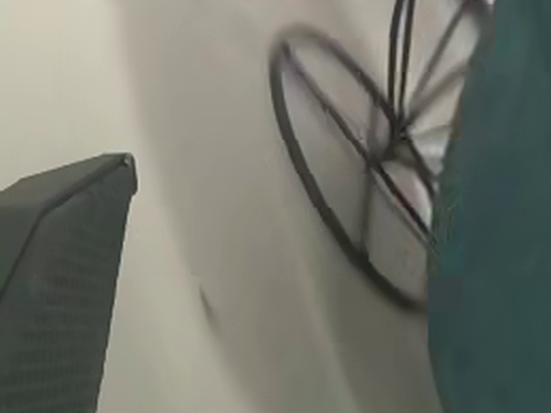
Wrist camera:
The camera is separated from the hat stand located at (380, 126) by 376 mm.
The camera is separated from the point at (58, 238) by 80 mm.
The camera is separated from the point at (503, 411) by 206 mm.
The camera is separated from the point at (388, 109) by 391 mm.
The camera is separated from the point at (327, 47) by 367 mm.
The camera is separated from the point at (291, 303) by 239 mm.
